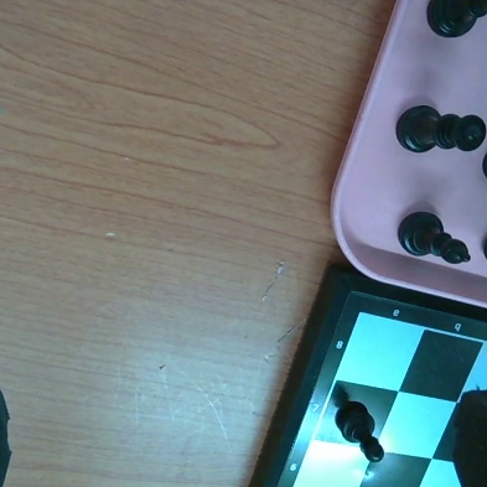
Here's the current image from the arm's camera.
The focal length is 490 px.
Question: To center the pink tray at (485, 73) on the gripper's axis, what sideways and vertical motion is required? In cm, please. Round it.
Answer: right 11 cm / up 5 cm

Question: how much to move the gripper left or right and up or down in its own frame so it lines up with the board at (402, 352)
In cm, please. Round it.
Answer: right 8 cm / down 6 cm

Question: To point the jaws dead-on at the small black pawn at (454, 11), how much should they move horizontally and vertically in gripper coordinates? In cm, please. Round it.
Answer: right 8 cm / up 8 cm

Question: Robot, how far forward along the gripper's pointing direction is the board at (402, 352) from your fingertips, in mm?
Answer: 103 mm

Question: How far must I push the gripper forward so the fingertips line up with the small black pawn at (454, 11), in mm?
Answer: 131 mm

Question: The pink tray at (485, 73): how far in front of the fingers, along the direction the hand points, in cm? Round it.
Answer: 14 cm

